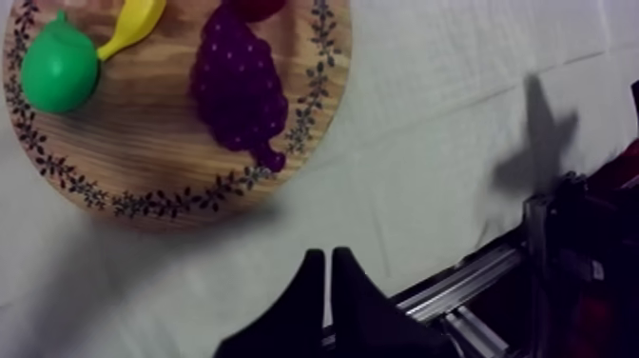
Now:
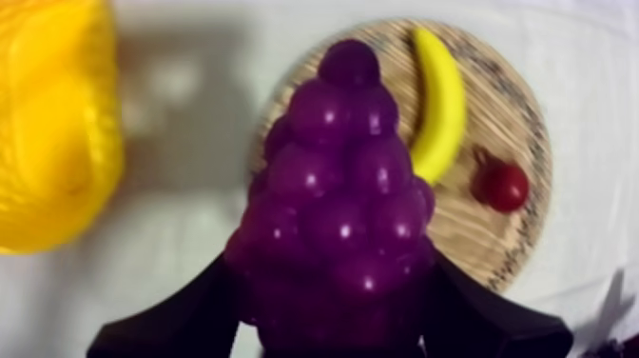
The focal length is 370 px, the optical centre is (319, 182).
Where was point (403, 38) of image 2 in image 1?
out of view
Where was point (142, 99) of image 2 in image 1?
out of view
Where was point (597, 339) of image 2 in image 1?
[543, 177]
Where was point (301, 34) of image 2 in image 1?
out of view
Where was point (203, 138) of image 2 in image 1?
out of view
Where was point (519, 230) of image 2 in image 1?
[314, 39]
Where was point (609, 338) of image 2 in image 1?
[563, 174]
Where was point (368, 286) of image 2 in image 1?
moved
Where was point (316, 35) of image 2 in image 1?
out of view
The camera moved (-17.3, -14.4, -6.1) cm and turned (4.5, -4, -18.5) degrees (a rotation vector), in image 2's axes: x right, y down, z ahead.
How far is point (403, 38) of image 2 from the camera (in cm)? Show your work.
Same point in image 1: out of view, so can't triangulate
Depth by eye ~ 31.7 cm
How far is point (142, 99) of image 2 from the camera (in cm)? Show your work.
Same point in image 1: out of view, so can't triangulate
Depth by eye ~ 30.8 cm
